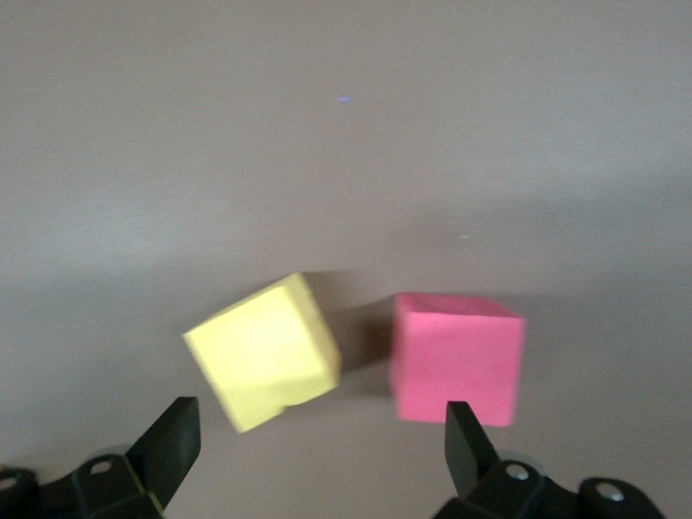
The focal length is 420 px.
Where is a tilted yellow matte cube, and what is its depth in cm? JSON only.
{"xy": [265, 353], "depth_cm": 22.2}
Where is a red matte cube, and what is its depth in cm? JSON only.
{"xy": [458, 357], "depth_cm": 21.7}
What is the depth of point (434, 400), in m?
0.219
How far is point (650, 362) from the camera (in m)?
0.275
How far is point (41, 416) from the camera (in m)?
0.290
